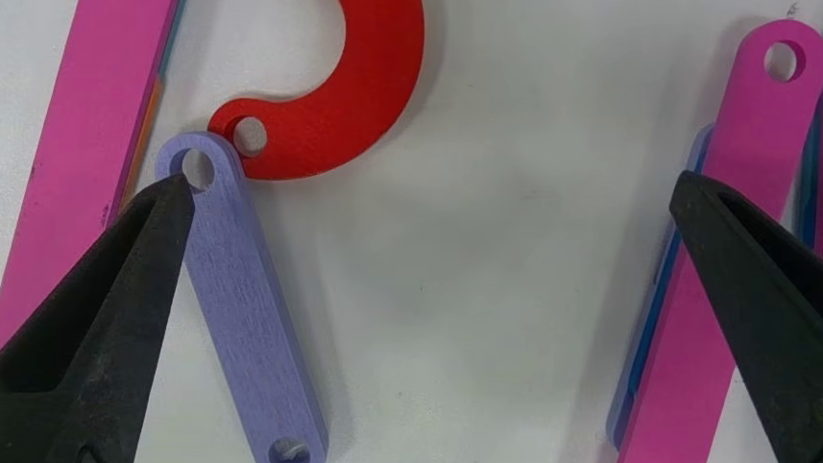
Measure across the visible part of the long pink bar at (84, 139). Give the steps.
True span ≈ 2.1 cm
Opposite edges: (42, 128), (137, 154)
Span in the image = √((137 - 42)² + (154 - 128)²) = 98 px
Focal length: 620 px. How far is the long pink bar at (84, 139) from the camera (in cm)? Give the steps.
Depth = focal length · true span / span in the image = 620 · 2.1 / 98 = 13.3 cm
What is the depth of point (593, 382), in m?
0.155
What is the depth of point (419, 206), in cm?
15.1
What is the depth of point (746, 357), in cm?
9.6
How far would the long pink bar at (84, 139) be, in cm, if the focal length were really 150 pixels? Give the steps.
Depth = focal length · true span / span in the image = 150 · 2.1 / 98 = 3.2 cm
